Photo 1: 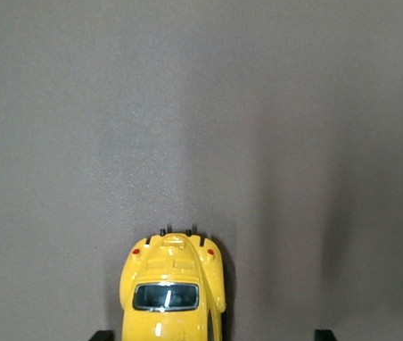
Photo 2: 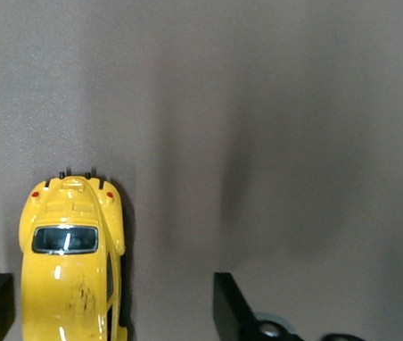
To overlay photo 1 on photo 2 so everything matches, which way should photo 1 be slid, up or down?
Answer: Up.
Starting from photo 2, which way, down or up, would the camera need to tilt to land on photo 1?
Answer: Up.
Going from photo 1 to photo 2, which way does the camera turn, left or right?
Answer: Right.
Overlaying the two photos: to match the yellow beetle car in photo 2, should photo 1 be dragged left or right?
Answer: Left.
